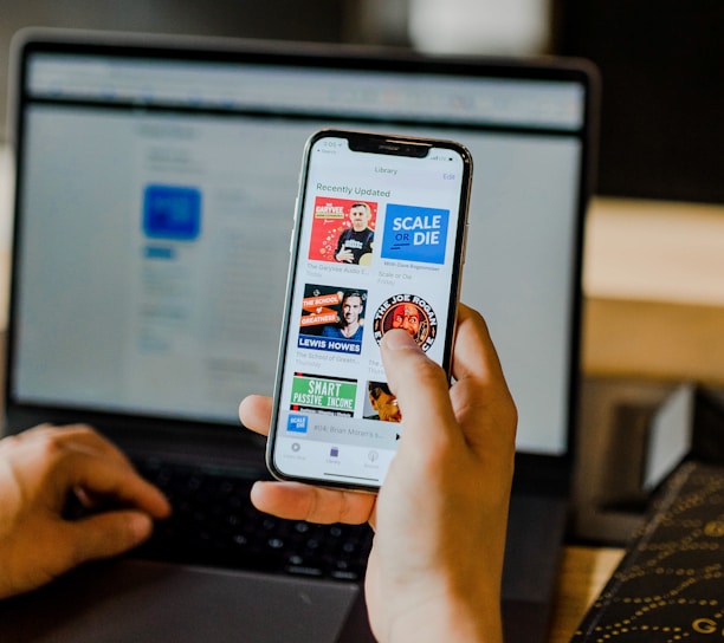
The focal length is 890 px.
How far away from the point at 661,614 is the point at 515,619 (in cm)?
8

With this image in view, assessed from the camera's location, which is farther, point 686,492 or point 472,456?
point 686,492

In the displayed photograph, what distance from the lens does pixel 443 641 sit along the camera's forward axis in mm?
330

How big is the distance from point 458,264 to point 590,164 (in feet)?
0.85

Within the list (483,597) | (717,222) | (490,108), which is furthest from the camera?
(717,222)

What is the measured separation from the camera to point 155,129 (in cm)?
65

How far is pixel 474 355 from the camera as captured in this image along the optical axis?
390 millimetres

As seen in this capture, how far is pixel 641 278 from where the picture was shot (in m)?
0.86

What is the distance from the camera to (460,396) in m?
0.38

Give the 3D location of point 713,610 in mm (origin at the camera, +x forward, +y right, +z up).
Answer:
(392, 155, -128)

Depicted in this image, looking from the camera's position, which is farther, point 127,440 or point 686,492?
point 127,440

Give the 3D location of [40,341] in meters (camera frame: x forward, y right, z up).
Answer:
(0.69, -0.25, -0.02)

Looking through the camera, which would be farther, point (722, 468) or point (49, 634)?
point (722, 468)

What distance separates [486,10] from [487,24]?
0.02 meters

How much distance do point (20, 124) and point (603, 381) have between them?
1.66 feet

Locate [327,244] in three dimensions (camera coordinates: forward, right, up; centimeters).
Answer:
(41, -2, 4)

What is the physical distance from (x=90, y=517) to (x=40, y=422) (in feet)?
0.69

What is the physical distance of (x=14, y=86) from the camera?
67 cm

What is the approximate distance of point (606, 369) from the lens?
77cm

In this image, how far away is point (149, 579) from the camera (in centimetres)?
48

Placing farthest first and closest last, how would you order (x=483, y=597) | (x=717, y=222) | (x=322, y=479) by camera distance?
(x=717, y=222) → (x=322, y=479) → (x=483, y=597)

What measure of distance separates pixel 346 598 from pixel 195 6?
3.45 feet

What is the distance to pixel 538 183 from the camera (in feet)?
2.01
